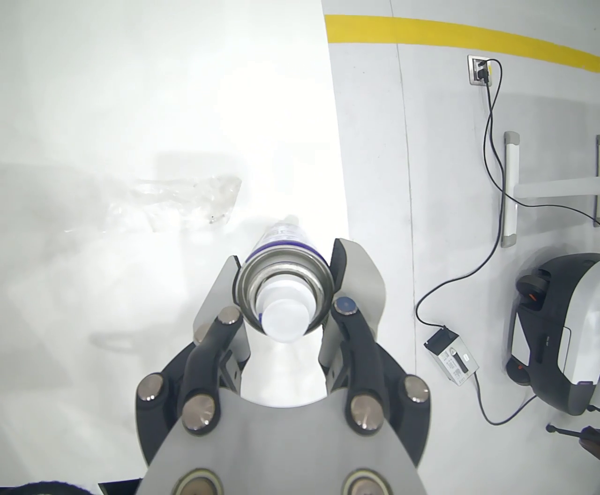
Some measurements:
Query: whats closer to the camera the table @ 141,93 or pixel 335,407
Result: Closer: pixel 335,407
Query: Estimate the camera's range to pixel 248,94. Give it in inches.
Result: Around 6.6 in.
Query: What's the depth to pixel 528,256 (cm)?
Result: Depth: 101.2 cm.
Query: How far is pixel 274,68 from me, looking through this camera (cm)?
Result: That's 16.8 cm.
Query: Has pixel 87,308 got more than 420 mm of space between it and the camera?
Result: No.
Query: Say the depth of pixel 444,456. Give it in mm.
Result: 1139 mm from the camera.
